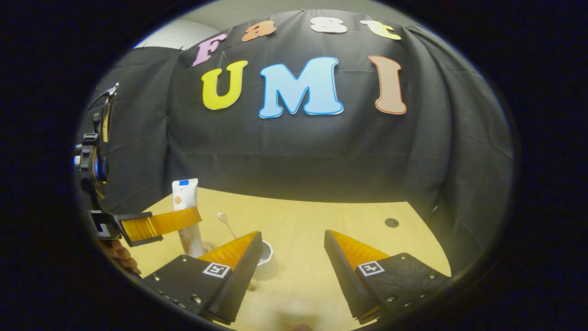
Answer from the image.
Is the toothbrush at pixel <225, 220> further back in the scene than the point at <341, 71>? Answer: nope
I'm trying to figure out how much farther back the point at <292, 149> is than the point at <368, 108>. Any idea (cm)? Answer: 14.3 centimeters
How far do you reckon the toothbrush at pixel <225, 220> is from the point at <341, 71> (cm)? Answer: 65.3 centimeters
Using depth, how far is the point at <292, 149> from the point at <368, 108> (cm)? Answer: 35.5 centimeters
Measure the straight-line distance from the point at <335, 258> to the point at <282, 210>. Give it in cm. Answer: 44.5 centimeters
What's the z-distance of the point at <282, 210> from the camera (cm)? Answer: 53.0 centimeters
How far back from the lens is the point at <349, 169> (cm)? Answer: 56.1 centimeters
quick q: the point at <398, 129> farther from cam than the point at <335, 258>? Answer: yep
